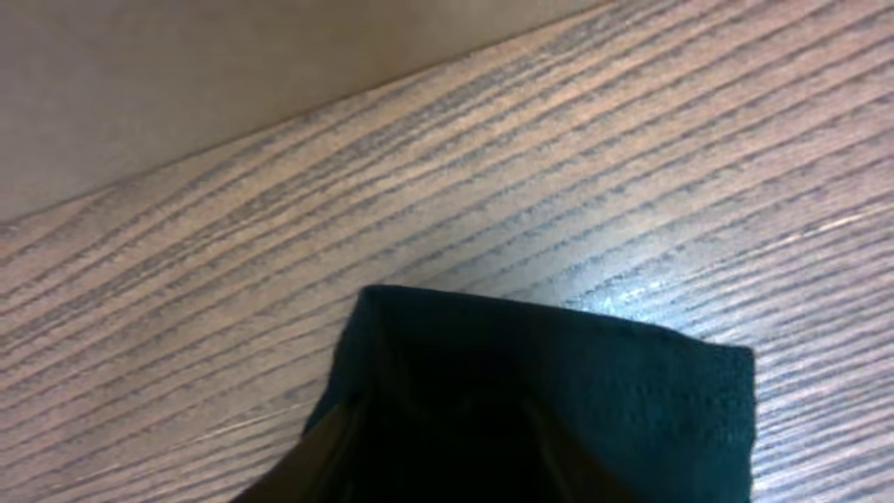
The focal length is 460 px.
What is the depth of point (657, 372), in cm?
10.1
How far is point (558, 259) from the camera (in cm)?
11.6
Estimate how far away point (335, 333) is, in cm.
12.0
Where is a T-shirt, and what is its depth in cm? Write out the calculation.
Location: (629, 405)
Endpoints: (323, 394), (755, 394)
Size in the image = 755 - 323 = 432 px
Real size: about 10.1 cm
Depth = focal length * real size / size in the image = 460 * 10.1 / 432 = 10.8 cm
